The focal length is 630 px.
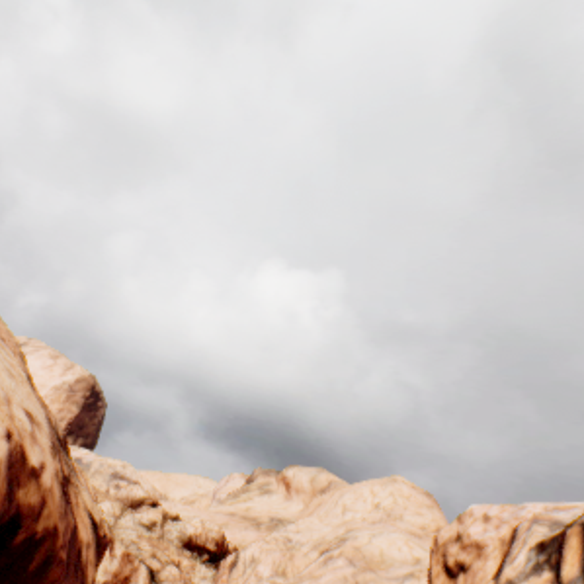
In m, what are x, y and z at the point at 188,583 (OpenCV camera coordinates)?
(-5.93, 15.81, 36.28)

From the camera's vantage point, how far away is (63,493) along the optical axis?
843cm

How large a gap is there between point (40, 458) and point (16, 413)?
2.01 feet

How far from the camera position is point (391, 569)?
30982 millimetres

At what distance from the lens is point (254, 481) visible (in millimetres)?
64521

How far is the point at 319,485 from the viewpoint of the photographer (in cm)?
5711

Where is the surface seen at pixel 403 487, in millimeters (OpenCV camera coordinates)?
(6862, 12116, 42140)

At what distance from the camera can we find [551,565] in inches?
817

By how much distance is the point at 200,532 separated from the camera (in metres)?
39.1

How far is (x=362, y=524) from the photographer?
3611 cm

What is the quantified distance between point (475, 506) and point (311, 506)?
21670 mm

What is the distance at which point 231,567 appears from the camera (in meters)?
36.5

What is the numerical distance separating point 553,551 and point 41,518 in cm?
1823

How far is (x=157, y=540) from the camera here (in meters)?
38.0

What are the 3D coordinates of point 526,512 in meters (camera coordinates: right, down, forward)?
(8.93, 8.33, 26.07)
